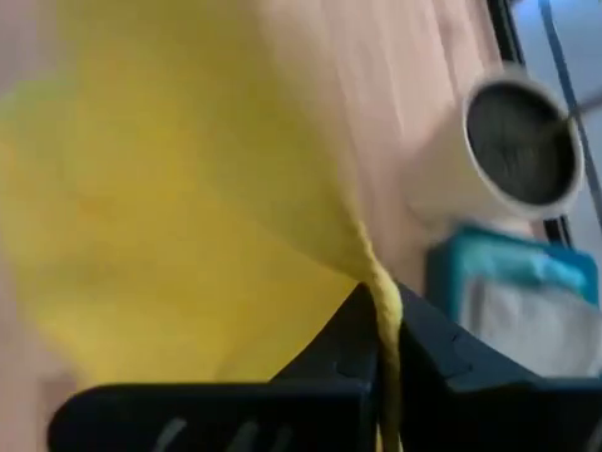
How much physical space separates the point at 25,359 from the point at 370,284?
1.068ft

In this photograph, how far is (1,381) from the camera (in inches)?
12.43

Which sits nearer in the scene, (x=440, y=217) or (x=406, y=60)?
(x=440, y=217)

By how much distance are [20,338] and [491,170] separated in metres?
0.40

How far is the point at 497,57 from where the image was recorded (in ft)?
1.76

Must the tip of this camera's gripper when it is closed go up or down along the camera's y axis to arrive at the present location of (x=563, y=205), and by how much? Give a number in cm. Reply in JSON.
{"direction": "up", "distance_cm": 3.7}

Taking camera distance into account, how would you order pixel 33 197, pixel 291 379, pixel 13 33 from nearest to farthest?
1. pixel 291 379
2. pixel 33 197
3. pixel 13 33

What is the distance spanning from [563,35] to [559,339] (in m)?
2.29

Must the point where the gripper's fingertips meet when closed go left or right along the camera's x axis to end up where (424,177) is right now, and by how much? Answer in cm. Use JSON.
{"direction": "right", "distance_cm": 9.8}

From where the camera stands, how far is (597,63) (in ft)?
6.62

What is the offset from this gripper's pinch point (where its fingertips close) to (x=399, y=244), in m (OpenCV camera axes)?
(0.085, 0.000, 0.322)

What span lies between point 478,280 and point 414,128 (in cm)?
19.9

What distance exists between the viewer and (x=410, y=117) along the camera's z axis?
47.2 cm

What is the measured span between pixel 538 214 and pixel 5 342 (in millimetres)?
425

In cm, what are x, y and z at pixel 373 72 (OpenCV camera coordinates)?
(8.6, -18.1, 47.3)

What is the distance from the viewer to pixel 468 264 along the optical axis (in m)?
0.37

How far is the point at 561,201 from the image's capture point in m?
0.33

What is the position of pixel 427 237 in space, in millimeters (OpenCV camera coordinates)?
(141, 13, 440)

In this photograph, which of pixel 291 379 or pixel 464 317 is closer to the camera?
pixel 291 379

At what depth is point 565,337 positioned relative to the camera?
1.158 feet

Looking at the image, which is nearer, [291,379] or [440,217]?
[291,379]

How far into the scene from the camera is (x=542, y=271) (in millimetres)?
379

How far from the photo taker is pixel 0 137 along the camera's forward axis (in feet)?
1.13

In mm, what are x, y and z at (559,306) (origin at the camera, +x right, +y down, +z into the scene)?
(245, 77, 359)

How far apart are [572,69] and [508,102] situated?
2.13 meters

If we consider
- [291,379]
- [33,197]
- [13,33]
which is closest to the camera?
[291,379]

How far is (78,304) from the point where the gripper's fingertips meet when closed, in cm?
28.0
